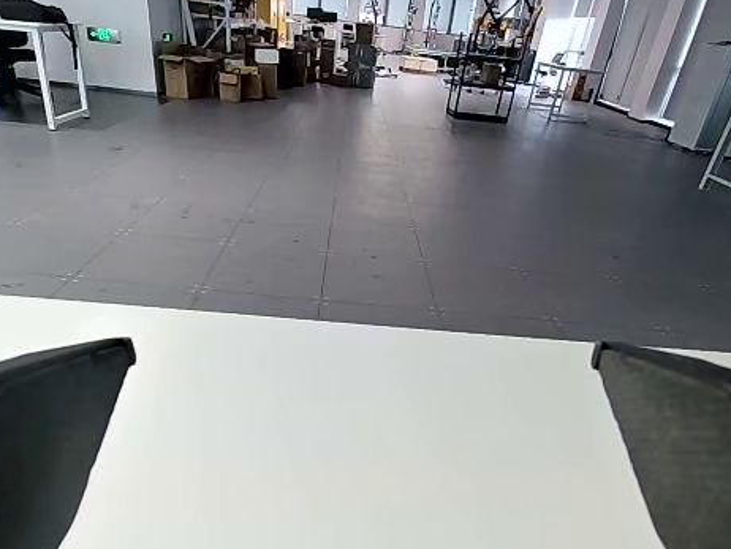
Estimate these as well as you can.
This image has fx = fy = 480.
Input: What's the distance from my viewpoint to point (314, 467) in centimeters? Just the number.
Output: 30.7
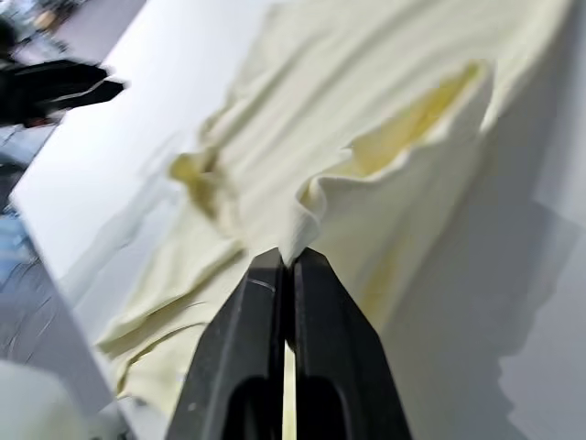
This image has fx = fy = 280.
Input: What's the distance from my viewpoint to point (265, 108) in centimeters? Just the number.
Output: 30.6
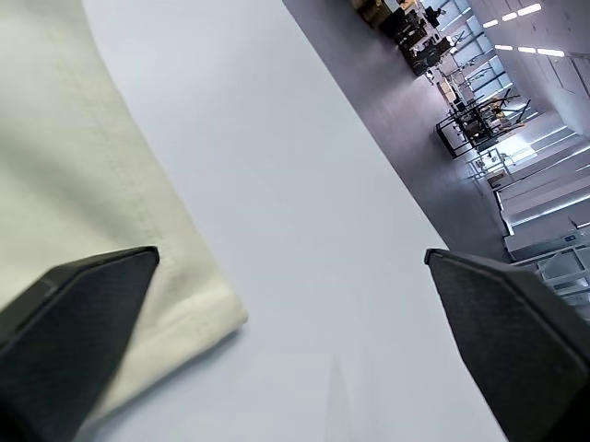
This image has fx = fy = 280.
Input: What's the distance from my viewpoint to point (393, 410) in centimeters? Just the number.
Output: 16.3
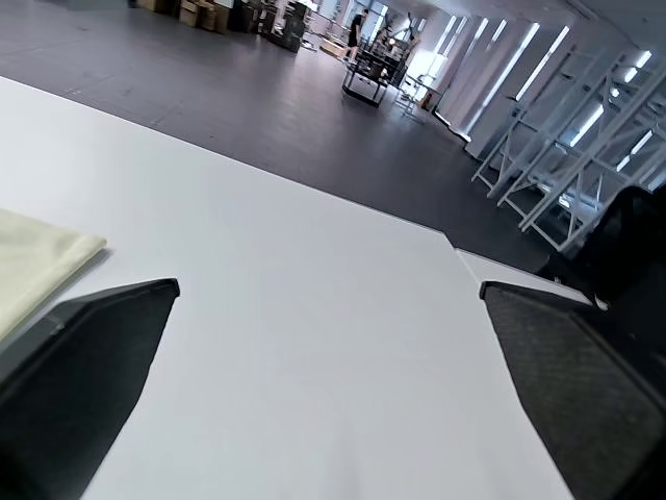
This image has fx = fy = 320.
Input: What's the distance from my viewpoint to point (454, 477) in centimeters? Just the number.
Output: 23.4
